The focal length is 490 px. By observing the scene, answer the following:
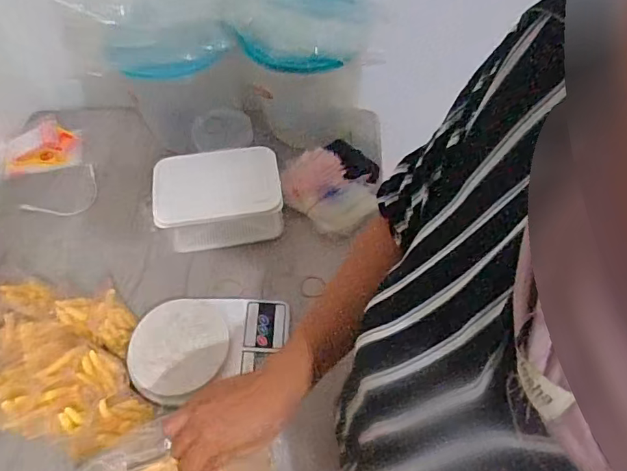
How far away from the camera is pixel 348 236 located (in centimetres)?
79.0

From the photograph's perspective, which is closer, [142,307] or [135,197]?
[142,307]

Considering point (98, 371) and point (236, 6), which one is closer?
point (98, 371)

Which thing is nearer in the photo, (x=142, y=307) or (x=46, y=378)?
(x=46, y=378)

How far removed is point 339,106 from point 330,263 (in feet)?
0.957

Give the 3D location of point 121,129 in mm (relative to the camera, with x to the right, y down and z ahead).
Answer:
(-336, -185, 864)

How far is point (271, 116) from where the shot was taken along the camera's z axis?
85.3 centimetres

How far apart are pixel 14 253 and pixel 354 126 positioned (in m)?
0.617

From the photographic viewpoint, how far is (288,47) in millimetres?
732

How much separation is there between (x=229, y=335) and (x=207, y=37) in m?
0.459

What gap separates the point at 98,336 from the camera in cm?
65.0

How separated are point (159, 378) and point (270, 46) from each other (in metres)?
0.491

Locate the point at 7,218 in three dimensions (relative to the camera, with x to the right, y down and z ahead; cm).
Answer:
(-50.9, -2.9, 82.2)

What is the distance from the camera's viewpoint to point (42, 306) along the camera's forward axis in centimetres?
68.5

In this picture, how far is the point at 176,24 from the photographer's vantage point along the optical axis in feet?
2.502

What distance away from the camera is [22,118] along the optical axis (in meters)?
0.846

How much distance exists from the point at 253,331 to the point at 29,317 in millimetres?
301

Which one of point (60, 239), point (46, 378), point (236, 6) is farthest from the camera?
point (60, 239)

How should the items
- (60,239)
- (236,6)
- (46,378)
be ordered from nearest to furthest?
1. (46,378)
2. (236,6)
3. (60,239)

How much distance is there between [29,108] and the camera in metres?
0.835

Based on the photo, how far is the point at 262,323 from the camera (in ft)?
2.341

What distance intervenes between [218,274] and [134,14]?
1.363 ft

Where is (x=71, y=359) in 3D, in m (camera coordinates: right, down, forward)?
(-0.308, 0.157, 0.629)
